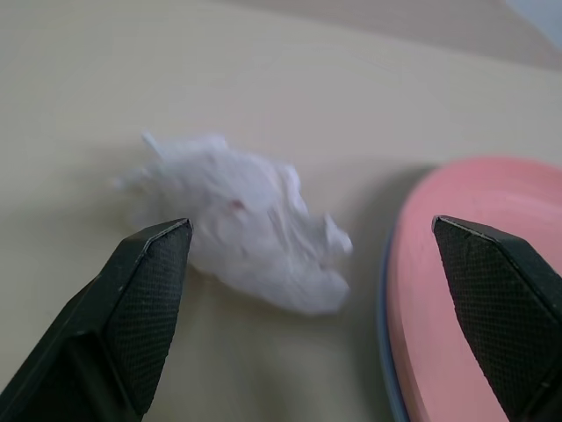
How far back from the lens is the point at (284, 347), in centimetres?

12.7 centimetres

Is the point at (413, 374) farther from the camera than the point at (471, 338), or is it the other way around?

The point at (413, 374)

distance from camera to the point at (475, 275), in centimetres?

8.1 centimetres

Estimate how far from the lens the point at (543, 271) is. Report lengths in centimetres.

6.6 centimetres

